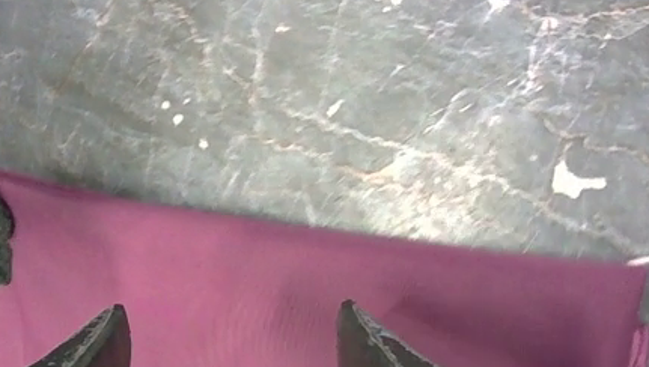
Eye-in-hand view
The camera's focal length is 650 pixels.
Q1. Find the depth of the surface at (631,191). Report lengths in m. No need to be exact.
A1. 0.15

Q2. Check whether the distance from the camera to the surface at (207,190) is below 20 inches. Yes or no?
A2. Yes

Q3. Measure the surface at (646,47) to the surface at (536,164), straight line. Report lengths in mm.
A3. 32

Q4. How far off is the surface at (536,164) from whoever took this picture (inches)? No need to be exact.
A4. 6

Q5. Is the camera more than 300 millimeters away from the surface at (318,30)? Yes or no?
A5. No

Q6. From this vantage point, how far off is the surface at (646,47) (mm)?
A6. 152

